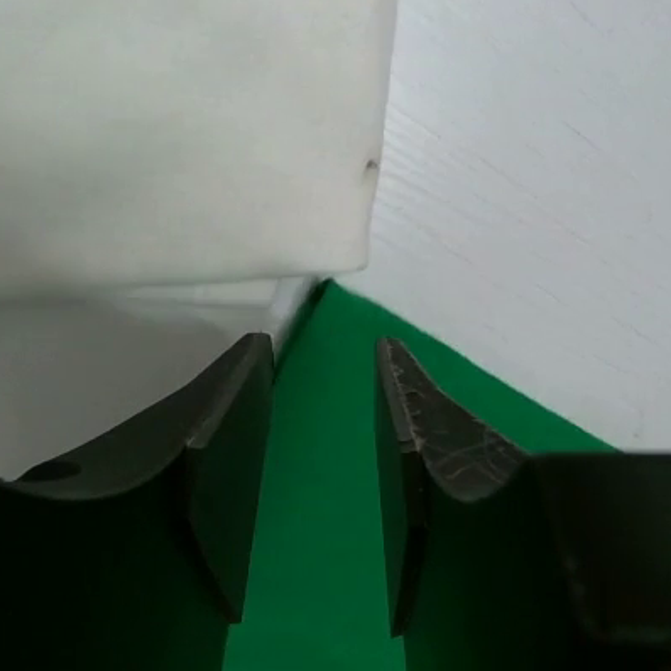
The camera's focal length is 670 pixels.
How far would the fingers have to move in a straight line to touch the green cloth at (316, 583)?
3.7 in
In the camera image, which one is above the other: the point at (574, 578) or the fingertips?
the fingertips
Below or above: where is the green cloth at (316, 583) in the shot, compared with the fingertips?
below
